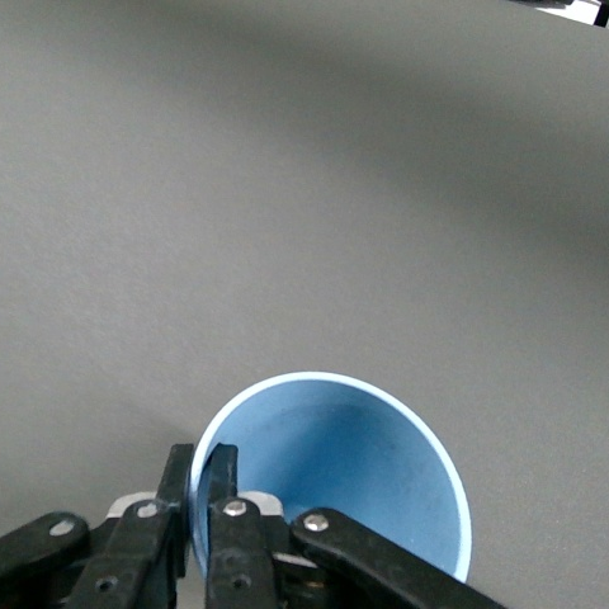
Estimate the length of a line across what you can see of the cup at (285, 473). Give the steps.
Real span ≈ 8.0 cm
Endpoints: (191, 471), (458, 478)
Span in pixels = sqrt((458 - 191)^2 + (478 - 471)^2) = 267 px
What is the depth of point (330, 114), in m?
0.363
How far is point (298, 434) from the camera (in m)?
0.189
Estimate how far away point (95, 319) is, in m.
0.314
